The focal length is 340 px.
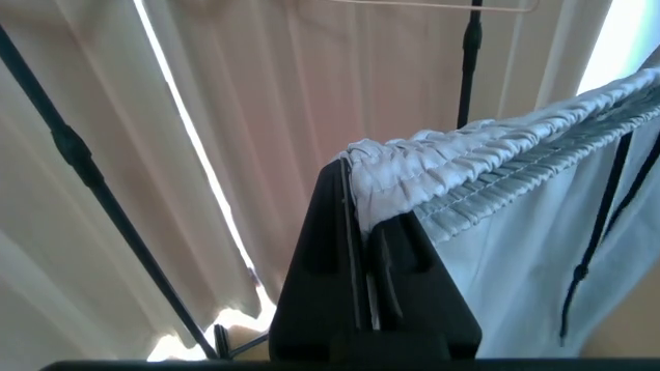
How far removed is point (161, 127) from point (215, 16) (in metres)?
0.252

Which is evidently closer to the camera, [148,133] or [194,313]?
[148,133]

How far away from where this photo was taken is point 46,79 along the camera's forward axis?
1.886 ft

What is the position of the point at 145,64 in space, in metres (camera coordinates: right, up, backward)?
(-0.340, 0.224, -0.626)

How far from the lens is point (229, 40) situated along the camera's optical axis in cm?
69.8

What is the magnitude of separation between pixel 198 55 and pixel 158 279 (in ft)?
1.473

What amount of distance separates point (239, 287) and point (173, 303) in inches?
13.37

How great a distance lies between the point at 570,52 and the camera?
1187mm

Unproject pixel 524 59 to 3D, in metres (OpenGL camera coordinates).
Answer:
(0.632, 0.410, -1.105)

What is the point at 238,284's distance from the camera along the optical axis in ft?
3.425

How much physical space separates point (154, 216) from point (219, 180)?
187mm

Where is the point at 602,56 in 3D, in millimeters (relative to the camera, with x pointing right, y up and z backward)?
(984, 467, -1229)

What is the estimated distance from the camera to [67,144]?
1.536 feet

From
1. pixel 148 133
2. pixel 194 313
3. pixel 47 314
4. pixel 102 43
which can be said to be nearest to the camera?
pixel 102 43

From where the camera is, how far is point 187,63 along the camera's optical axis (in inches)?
25.43

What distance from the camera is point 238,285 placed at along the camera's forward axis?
104.7cm

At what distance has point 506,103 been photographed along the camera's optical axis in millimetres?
1176

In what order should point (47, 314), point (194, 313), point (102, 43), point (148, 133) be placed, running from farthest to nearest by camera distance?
point (194, 313) → point (47, 314) → point (148, 133) → point (102, 43)

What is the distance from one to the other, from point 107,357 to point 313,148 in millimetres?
859

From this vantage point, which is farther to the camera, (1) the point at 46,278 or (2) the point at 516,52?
(2) the point at 516,52

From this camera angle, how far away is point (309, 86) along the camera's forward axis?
32.63 inches

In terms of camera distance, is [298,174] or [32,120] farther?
[298,174]
